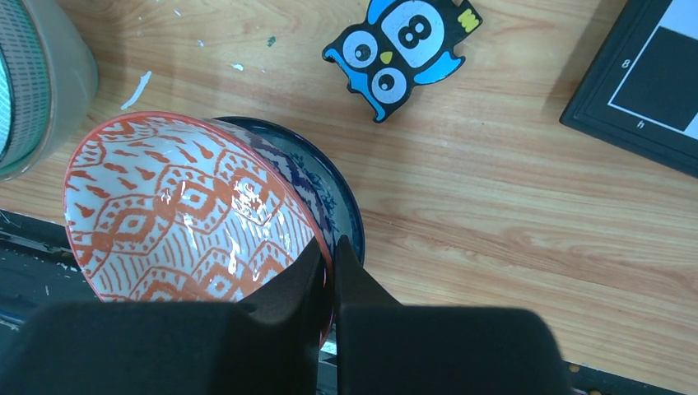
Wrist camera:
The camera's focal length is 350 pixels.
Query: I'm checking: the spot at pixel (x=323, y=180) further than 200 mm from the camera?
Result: no
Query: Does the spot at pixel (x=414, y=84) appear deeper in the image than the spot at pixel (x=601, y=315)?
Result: no
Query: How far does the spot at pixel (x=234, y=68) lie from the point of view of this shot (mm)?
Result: 208
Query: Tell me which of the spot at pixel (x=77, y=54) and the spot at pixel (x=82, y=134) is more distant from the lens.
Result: spot at pixel (x=82, y=134)
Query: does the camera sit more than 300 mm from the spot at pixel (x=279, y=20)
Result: no
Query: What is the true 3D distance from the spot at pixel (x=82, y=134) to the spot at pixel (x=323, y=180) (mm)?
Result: 195
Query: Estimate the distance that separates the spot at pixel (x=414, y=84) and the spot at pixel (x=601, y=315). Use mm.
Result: 181
